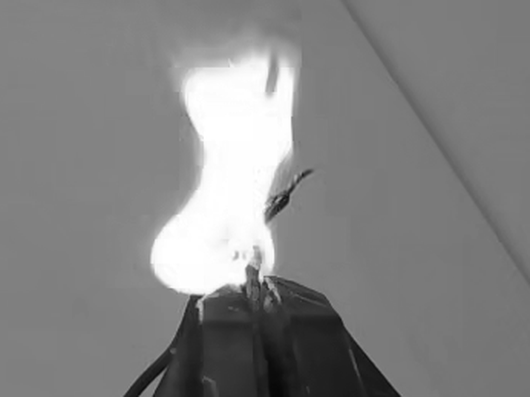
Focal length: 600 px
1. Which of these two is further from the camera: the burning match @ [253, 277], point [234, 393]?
burning match @ [253, 277]
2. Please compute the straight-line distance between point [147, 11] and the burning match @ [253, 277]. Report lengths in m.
0.410
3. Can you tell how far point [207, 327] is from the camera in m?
0.075
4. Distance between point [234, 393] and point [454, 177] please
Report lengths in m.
0.615
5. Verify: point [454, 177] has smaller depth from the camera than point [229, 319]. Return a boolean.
False
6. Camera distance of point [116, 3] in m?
0.444
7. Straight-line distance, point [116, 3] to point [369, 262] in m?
0.268
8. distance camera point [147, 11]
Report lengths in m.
0.463
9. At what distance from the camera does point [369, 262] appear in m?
0.450
